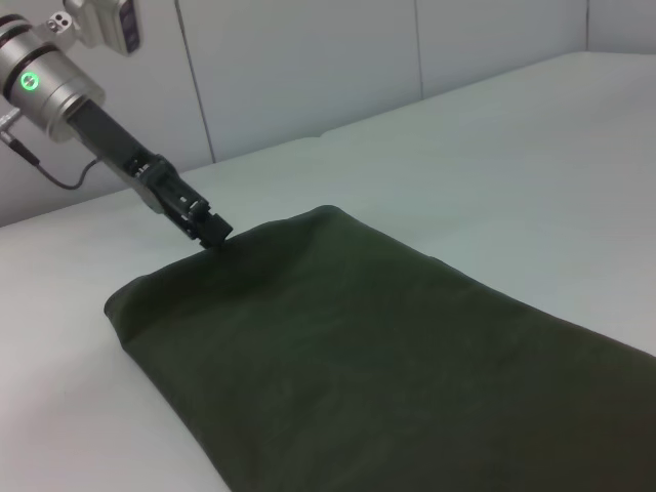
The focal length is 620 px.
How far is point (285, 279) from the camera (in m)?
0.532
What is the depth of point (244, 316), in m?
0.483
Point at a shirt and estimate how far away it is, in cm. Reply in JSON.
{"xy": [390, 359], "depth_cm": 39.7}
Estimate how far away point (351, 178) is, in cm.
74.2
